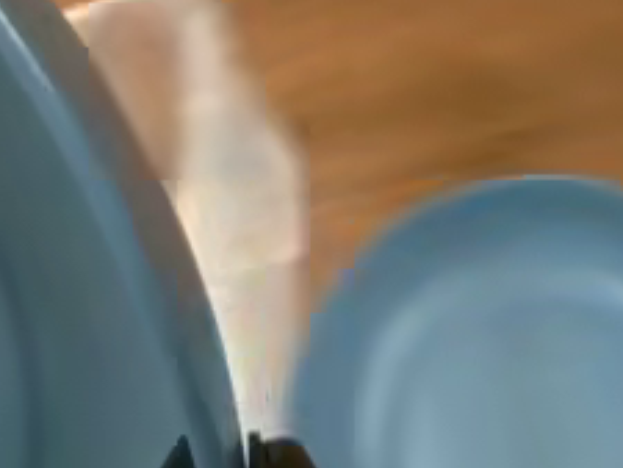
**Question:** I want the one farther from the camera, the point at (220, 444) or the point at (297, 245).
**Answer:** point at (297, 245)

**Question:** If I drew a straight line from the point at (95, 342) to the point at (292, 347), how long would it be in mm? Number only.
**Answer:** 336

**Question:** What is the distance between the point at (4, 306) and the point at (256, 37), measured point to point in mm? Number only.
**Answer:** 430

